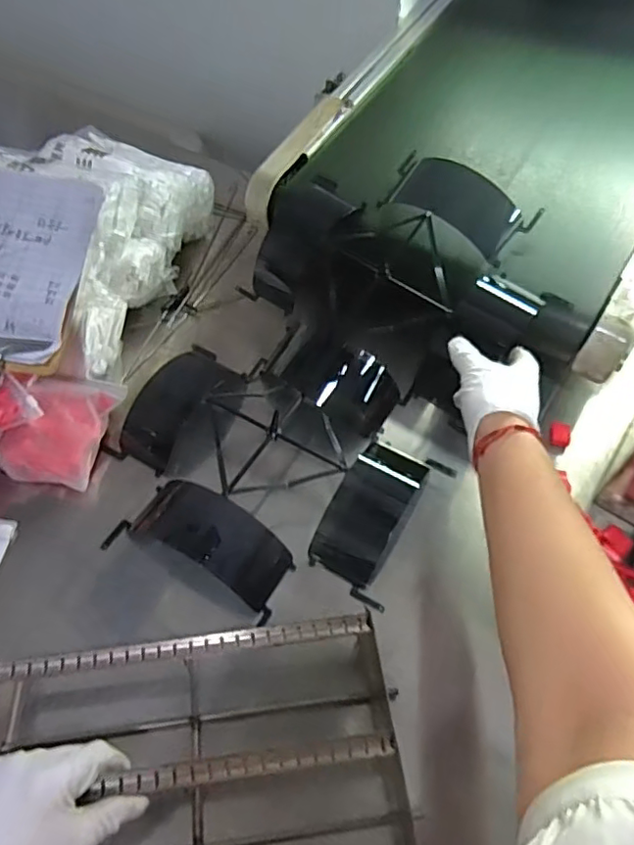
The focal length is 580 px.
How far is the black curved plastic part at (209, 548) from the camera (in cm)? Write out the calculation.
Edges: (108, 536), (270, 615)
Physical size ≈ 17.7 cm
Apparent size = √((270 − 108)² + (615 − 536)²) = 180 px
Depth = focal length × physical size / apparent size = 580 × 17.7 / 180 = 57.0 cm
